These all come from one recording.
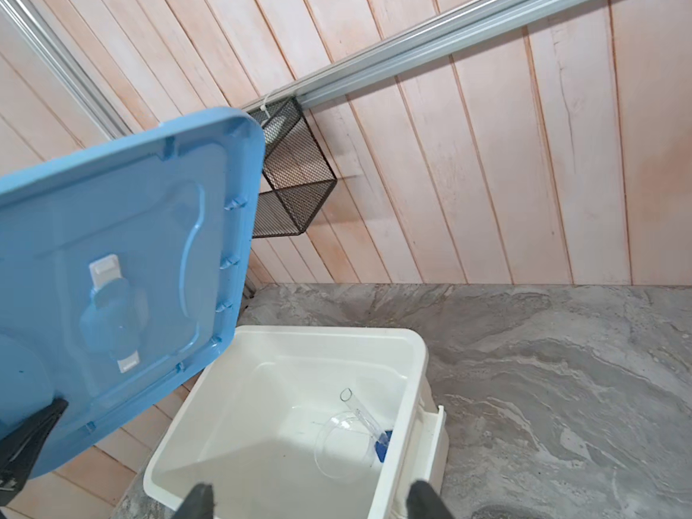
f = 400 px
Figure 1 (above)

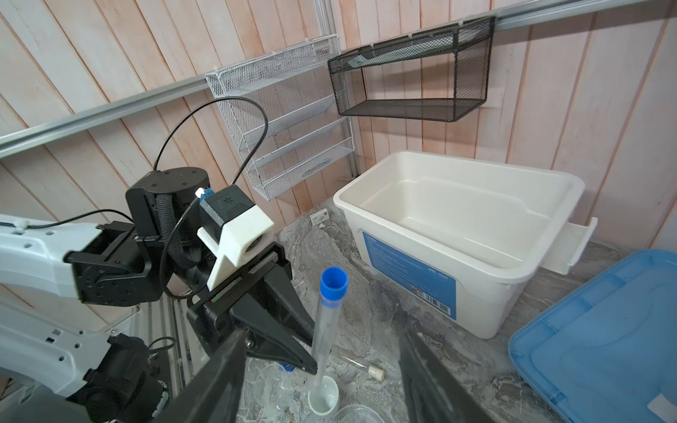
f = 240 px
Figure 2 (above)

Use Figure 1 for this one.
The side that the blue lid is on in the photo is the left.
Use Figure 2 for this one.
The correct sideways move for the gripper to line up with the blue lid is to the right.
